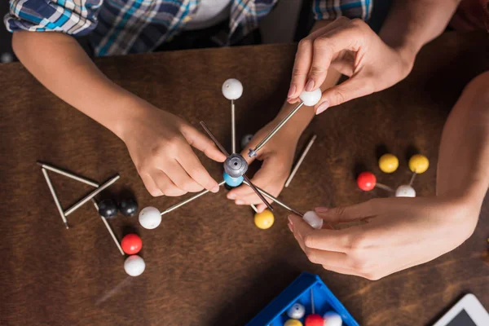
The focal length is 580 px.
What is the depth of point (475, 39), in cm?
76.7
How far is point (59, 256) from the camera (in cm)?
67.7
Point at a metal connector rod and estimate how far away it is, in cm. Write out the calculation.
Location: (188, 200)
Endpoints: (160, 214), (225, 181)
Apparent size = √((225 - 160)² + (214 - 181)²) = 73 px
Physical size ≈ 8.0 cm
Distance = focal length · physical size / apparent size = 580 · 8.0 / 73 = 63.6 cm
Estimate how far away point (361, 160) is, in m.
0.731
